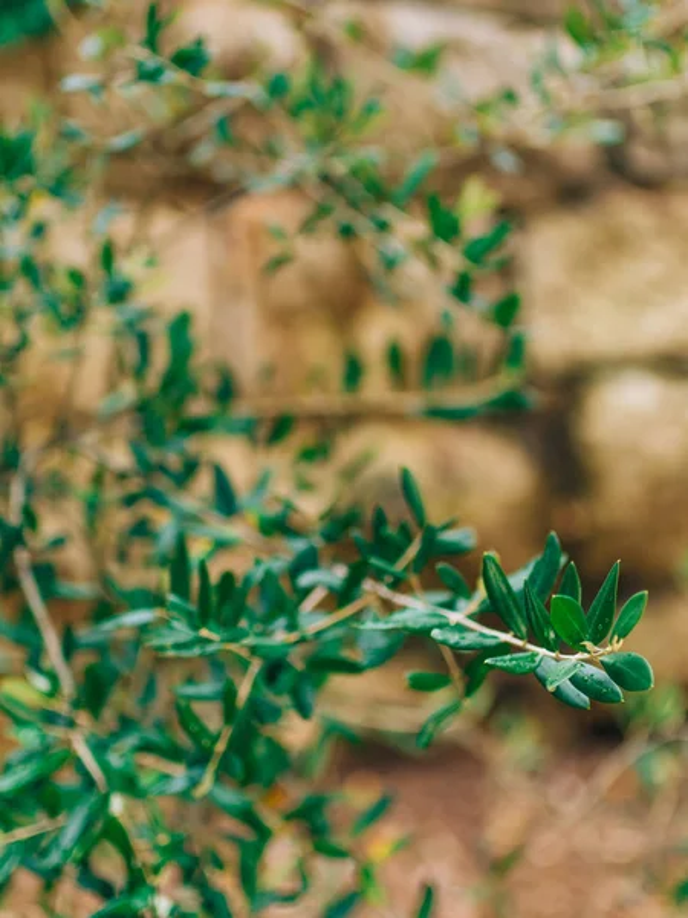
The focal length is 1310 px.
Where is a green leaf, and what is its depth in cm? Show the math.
Position in the image: (407, 621)
Endpoints: (358, 626), (447, 620)
Apparent size = √((447 - 358)² + (626 - 620)²) = 89 px
True size ≈ 4.2 cm
Depth = focal length · true size / apparent size = 1310 · 4.2 / 89 = 61.8 cm
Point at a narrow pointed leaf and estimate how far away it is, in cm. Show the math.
Position in the image: (503, 597)
Endpoints: (483, 556), (523, 638)
Apparent size = √((523 - 483)² + (638 - 556)²) = 91 px
True size ≈ 4.2 cm
Depth = focal length · true size / apparent size = 1310 · 4.2 / 91 = 60.5 cm
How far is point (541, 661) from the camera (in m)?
0.571
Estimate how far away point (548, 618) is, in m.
0.574
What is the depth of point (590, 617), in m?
0.566
